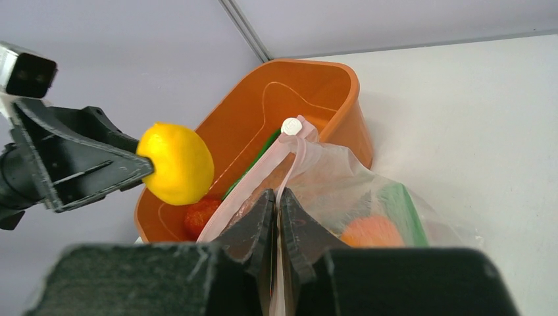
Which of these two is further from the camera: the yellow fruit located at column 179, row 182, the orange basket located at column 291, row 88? orange basket
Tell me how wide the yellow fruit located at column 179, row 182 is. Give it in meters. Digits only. 0.076
